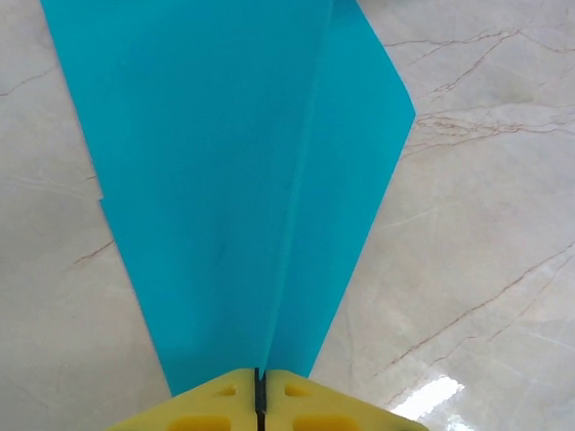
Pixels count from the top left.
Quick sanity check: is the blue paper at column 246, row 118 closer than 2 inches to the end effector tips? no
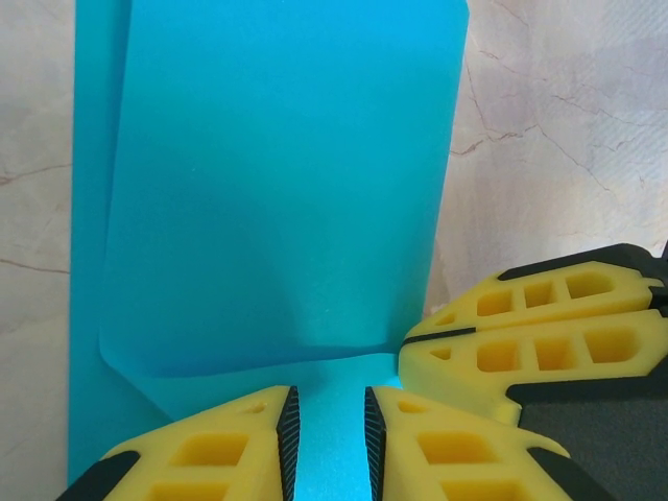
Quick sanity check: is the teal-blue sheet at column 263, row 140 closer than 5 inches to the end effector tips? yes
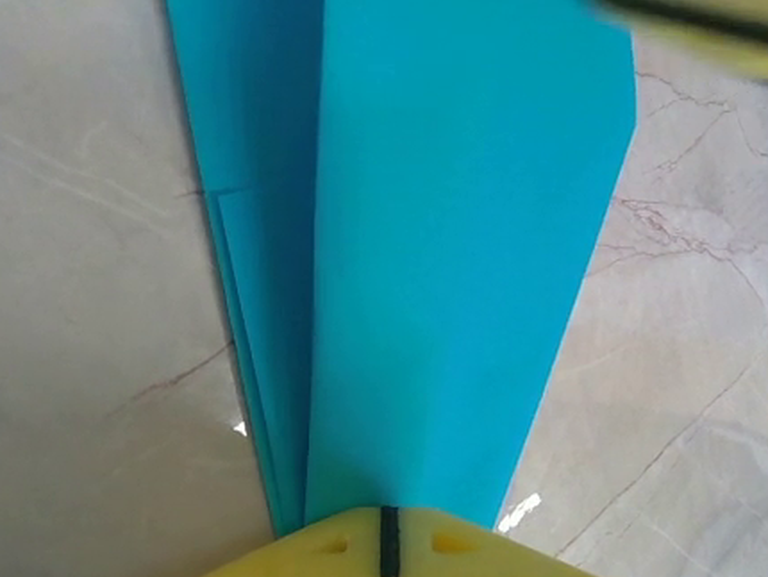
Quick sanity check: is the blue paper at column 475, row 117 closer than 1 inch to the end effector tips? no
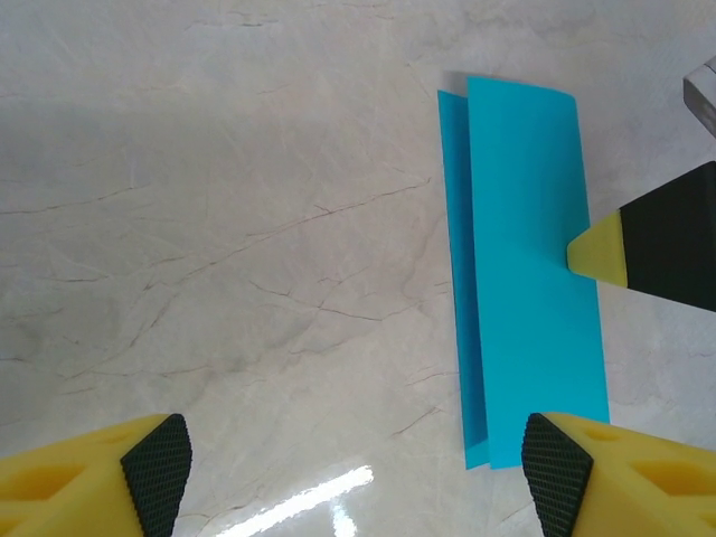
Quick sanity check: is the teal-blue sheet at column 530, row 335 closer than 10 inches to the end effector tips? yes
